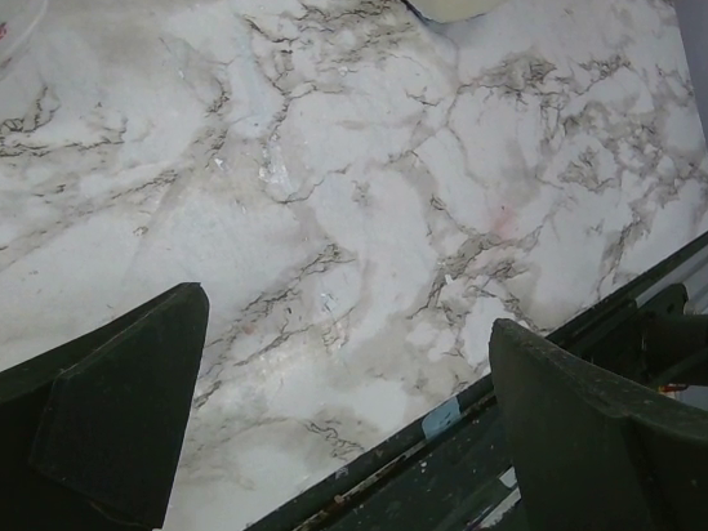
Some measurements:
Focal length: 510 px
How far is the spot at (101, 387) from me, looking through this camera?
approximately 9.2 centimeters
Is the spot at (467, 236) nearer than 50 centimeters to the camera or not? Reply YES or NO.
YES
Please tell me the depth of the spot at (341, 72) as seen from the camera.
approximately 30.1 centimeters
farther from camera: the spot at (170, 423) or the spot at (517, 200)?
the spot at (517, 200)
Please compute the straight-line distance between the spot at (503, 97) and the spot at (170, 423).
approximately 35.2 centimeters
Estimate the distance from the camera to the spot at (503, 97).
approximately 38.8 centimeters
From this vantage point, how far off is the spot at (516, 226)?
approximately 38.2 centimeters
Estimate the real-world distance between the spot at (101, 387) and the spot at (467, 236).
approximately 29.0 centimeters
